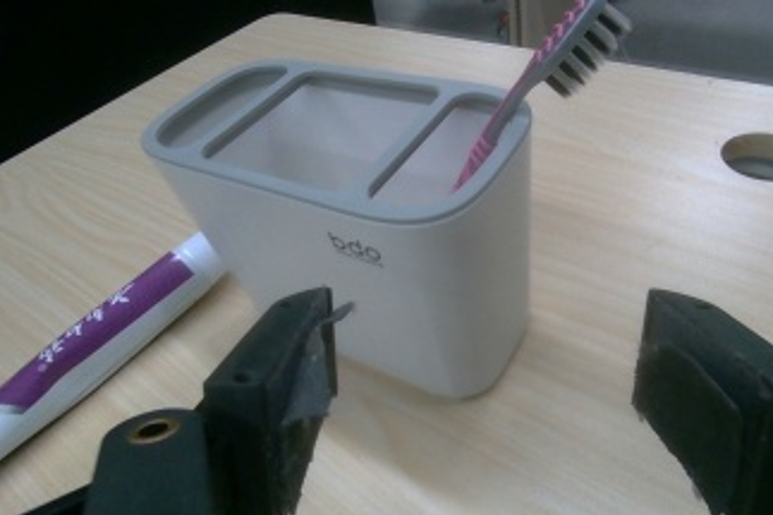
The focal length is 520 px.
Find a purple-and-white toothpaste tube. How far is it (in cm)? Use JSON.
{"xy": [87, 353], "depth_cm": 25.9}
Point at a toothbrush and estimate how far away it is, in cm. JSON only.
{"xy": [582, 41], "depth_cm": 16.0}
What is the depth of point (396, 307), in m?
0.19
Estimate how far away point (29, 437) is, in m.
0.26
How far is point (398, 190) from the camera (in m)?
0.20
